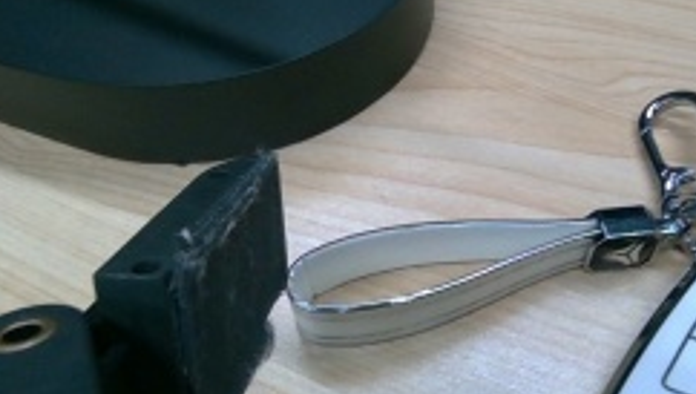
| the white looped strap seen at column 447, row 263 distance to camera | 159 mm. |
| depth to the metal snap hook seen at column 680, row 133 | 178 mm. |
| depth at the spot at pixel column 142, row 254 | 71 mm. |
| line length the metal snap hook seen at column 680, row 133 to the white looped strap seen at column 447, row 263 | 86 mm. |
